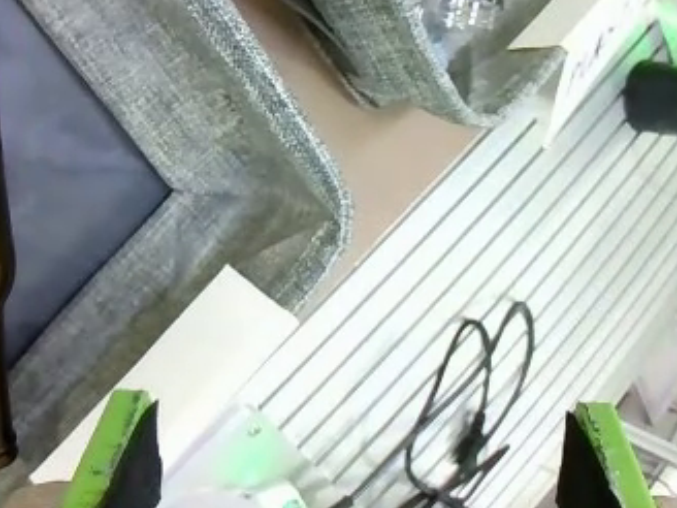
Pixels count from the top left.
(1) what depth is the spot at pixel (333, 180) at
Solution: Approximately 299 mm.
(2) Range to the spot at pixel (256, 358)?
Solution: Approximately 306 mm.
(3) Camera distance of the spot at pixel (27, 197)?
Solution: Approximately 317 mm.
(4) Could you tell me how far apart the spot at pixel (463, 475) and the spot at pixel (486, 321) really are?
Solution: Approximately 167 mm.
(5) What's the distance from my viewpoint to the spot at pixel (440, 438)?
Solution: Approximately 718 mm.
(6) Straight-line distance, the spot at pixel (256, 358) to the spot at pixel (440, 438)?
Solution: Approximately 455 mm.
